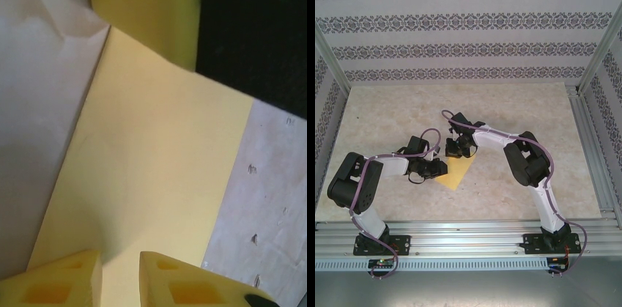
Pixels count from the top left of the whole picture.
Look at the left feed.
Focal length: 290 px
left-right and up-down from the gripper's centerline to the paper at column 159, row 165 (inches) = right 0.6 and up 0.9
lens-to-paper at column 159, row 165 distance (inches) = 4.2
